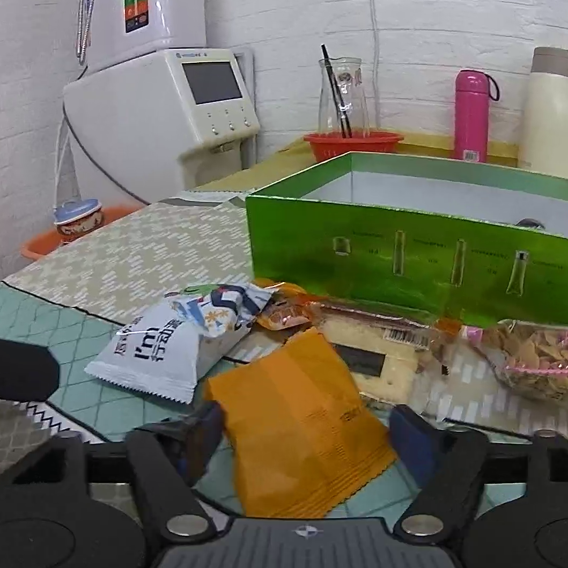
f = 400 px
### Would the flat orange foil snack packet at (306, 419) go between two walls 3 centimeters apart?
no

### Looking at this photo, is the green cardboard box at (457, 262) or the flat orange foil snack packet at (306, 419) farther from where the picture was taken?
the green cardboard box

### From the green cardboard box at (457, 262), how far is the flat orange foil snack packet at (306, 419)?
133 millimeters

